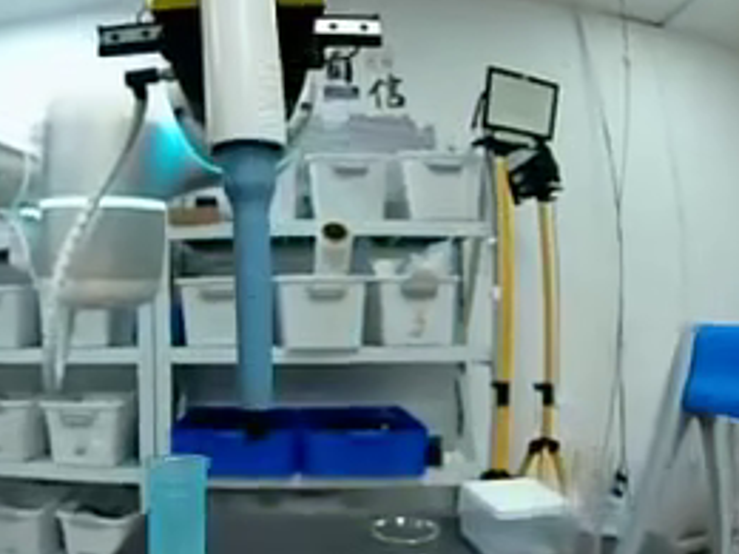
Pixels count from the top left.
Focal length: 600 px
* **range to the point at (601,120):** 9.1 ft
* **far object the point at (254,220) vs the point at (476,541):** the point at (476,541)
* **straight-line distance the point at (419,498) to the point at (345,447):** 1.8 ft
